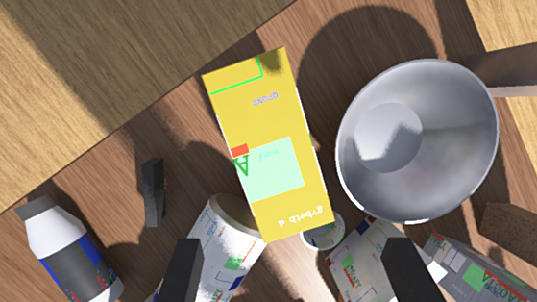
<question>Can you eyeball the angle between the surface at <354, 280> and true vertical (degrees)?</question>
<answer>0 deg.</answer>
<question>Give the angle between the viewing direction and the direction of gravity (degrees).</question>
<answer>11 deg.</answer>
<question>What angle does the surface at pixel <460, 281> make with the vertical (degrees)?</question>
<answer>0 deg.</answer>
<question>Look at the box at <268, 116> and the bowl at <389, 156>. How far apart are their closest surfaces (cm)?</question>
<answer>2.0 cm.</answer>
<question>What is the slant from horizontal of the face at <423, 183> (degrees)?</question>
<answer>52 deg.</answer>
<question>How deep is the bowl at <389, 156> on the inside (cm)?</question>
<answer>5.0 cm.</answer>
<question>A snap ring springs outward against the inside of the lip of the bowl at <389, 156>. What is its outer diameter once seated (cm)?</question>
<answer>13.2 cm.</answer>
